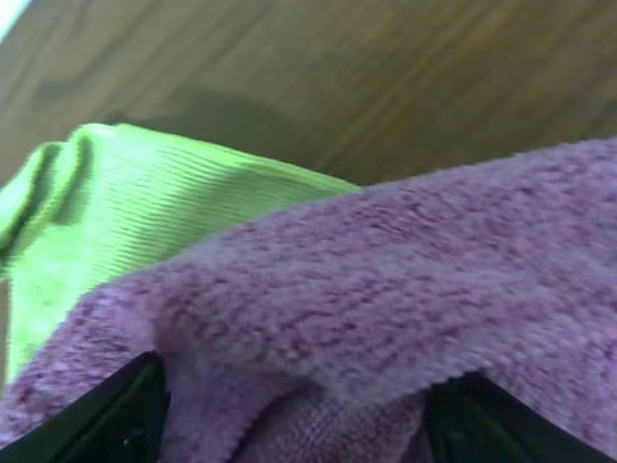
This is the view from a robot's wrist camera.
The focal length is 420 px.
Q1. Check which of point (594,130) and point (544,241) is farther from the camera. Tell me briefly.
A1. Point (594,130) is more distant.

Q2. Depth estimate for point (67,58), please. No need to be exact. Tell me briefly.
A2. Roughly 225 mm from the viewpoint.

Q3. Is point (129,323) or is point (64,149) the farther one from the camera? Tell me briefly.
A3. That would be point (64,149).

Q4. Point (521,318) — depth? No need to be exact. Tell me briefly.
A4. Maybe 85 mm.

